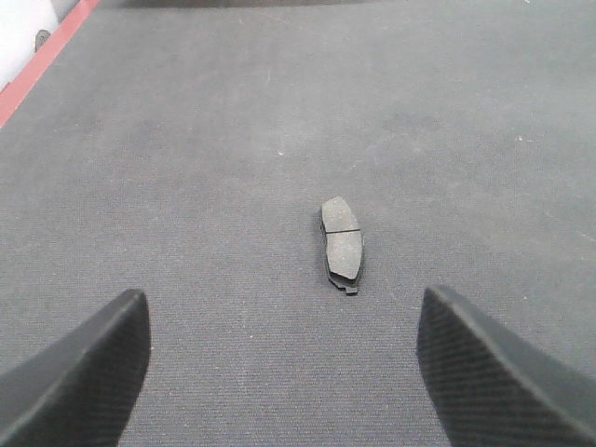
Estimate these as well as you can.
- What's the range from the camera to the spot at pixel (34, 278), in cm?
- 43.0 centimeters
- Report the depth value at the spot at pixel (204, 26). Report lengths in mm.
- 818 millimeters
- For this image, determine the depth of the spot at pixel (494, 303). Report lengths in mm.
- 389 millimeters
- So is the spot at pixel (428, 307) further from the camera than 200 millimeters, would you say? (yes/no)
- no
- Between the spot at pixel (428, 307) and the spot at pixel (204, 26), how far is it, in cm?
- 80.2 centimeters
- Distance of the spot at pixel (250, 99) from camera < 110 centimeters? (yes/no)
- yes
